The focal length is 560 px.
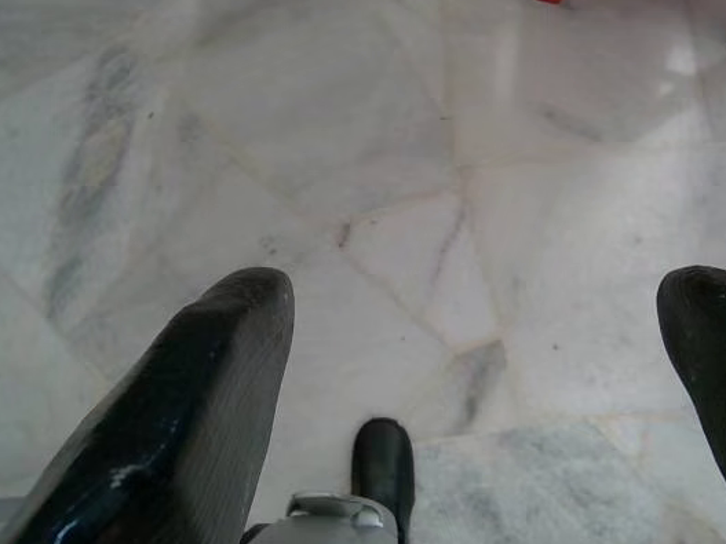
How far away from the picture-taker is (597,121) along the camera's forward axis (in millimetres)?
718

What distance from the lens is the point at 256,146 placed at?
2.463 ft

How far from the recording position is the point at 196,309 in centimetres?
7.8

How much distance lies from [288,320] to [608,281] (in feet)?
2.09

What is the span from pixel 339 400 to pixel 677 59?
2.111ft

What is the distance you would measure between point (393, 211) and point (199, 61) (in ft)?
1.19

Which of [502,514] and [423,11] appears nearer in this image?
[502,514]

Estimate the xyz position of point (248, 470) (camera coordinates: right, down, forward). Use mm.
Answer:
(-17, 29, 83)

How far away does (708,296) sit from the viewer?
0.278ft

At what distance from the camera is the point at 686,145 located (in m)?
0.70

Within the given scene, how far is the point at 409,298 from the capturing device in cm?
68.6

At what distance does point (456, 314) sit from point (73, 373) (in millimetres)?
490

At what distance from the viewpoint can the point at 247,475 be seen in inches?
3.26

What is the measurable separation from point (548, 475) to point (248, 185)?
0.51 meters

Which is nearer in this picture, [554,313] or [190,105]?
[554,313]

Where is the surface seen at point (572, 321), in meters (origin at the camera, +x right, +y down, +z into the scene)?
(0.247, 0.059, 0.658)

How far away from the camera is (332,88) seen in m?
0.76

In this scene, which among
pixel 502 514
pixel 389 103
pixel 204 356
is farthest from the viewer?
pixel 389 103

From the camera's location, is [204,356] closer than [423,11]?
Yes

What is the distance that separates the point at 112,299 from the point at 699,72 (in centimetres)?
84.1

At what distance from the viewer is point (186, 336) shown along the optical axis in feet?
0.23

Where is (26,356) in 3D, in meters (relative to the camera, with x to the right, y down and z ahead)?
(-0.434, 0.108, 0.751)

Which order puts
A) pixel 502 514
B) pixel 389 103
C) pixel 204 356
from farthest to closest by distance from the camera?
pixel 389 103, pixel 502 514, pixel 204 356
